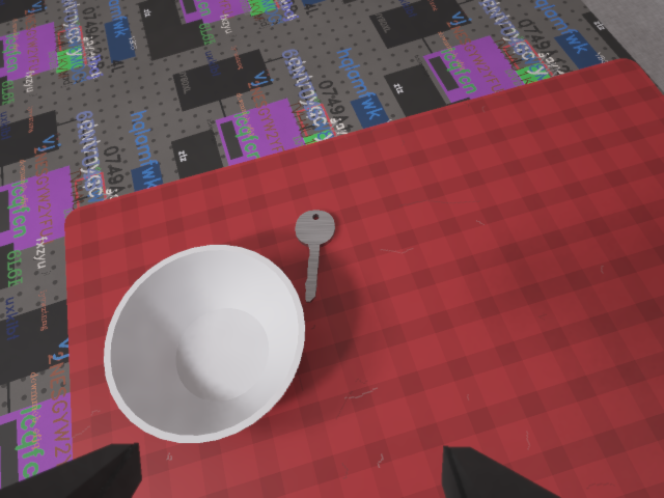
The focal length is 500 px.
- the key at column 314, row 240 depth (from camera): 28.2 centimetres
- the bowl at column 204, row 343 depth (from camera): 25.9 centimetres
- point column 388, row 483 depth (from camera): 22.7 centimetres
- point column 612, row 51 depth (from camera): 33.6 centimetres
